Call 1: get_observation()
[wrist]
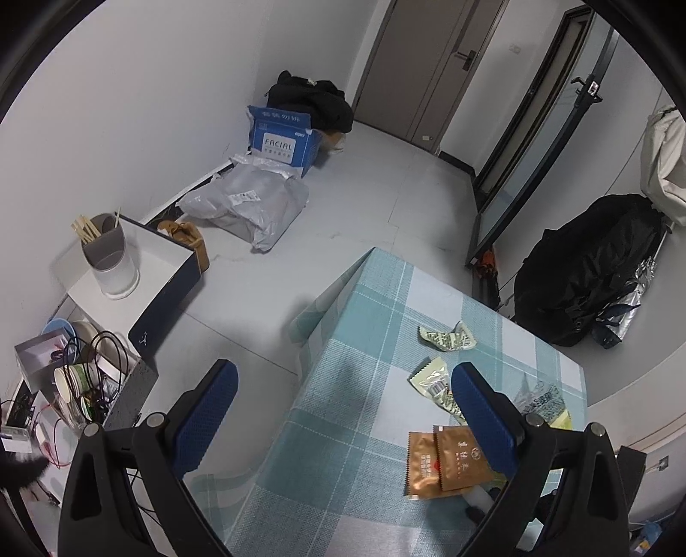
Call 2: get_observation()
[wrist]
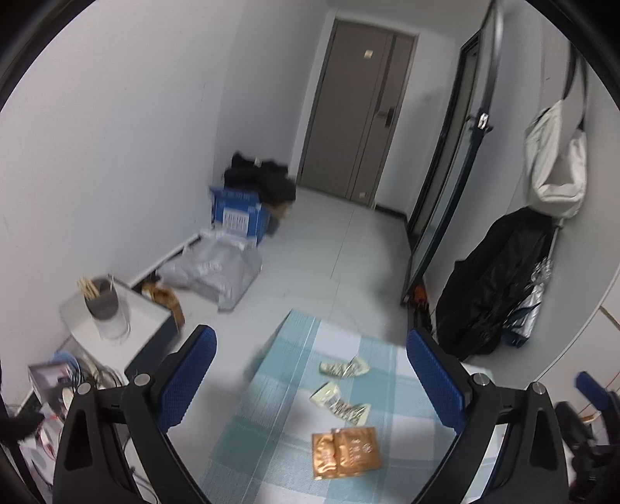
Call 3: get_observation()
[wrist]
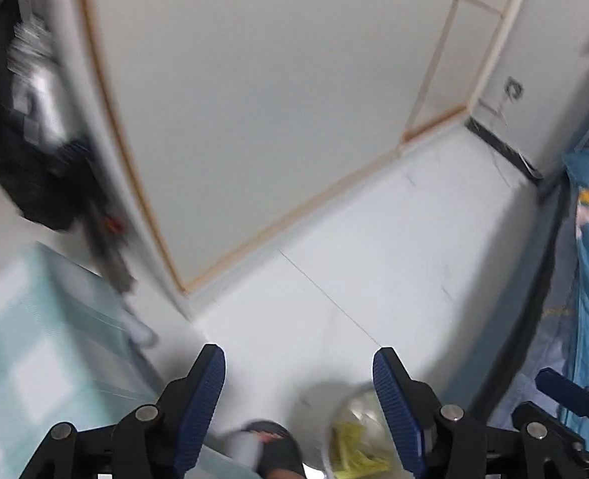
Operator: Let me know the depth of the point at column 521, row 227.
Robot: 101.3 cm
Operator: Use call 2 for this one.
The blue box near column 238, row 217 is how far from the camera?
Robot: 120.5 cm
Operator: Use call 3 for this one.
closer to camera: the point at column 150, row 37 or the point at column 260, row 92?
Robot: the point at column 150, row 37
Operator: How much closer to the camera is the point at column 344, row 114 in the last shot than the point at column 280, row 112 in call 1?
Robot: 25.0 cm
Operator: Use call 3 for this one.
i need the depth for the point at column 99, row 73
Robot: 21.7 cm
